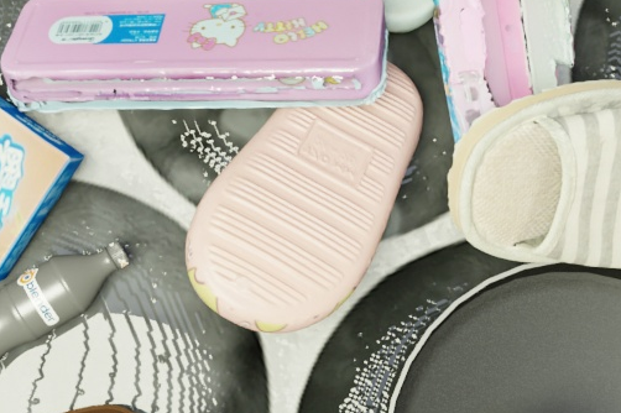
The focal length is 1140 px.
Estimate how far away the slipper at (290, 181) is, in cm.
63.9
